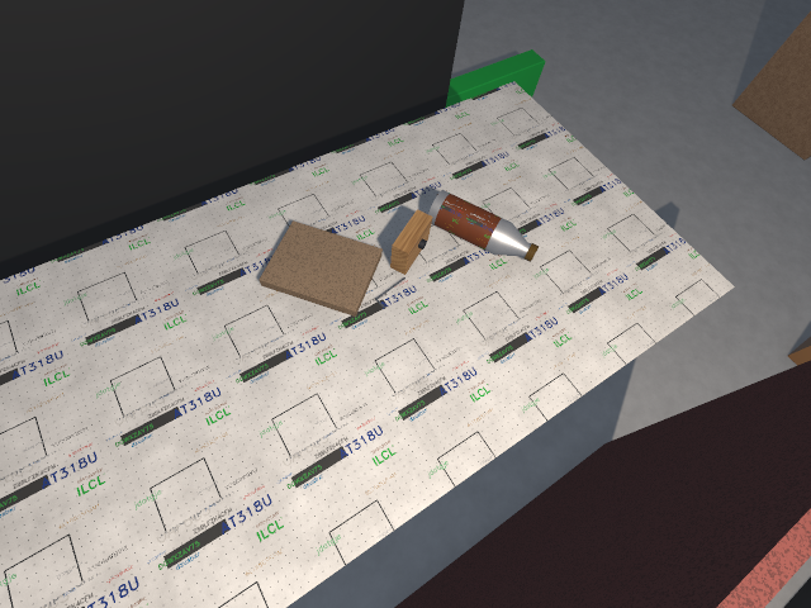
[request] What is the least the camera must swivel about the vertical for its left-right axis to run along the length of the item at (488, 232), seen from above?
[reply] 29°
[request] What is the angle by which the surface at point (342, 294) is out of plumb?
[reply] 90°
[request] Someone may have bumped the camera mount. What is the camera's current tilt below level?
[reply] 62°
